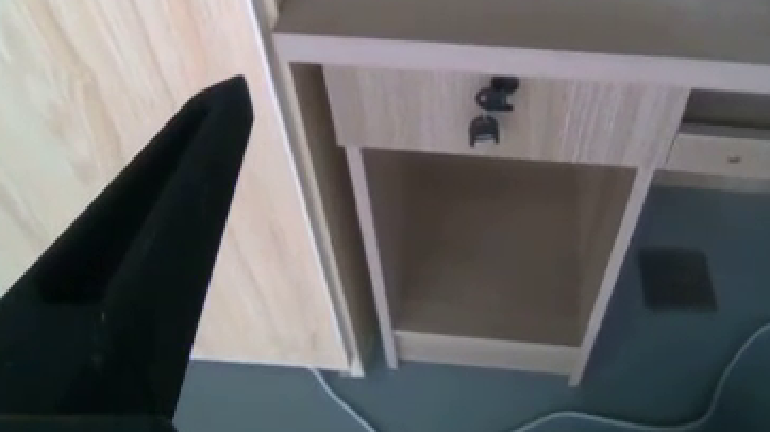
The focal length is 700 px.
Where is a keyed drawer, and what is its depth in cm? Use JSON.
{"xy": [579, 122], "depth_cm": 56.2}
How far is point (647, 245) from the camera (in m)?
1.160
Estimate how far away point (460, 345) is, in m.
0.988
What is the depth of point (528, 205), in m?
1.087
